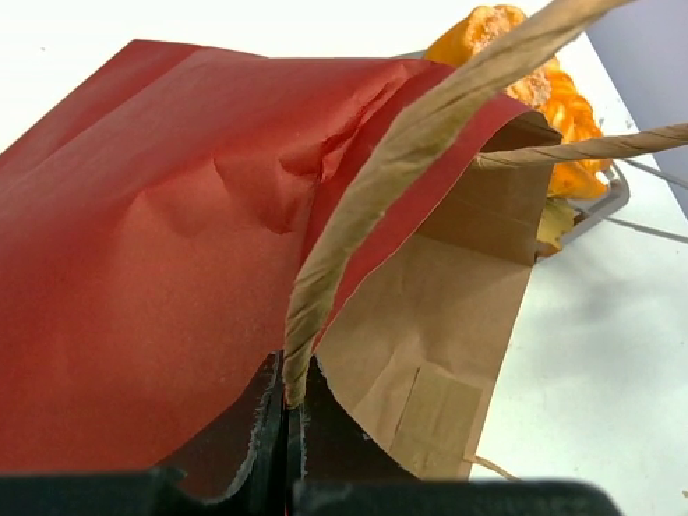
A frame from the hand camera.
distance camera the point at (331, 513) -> 0.032 meters.
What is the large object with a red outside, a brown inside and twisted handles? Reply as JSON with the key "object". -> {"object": "paper bag"}
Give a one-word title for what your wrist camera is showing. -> Bag
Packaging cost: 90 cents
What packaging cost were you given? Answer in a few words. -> 90 cents
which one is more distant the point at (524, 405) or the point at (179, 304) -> The point at (524, 405) is further.
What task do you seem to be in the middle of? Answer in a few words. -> Handling a paper bag
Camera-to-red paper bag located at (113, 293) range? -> It's 0.198 meters away.
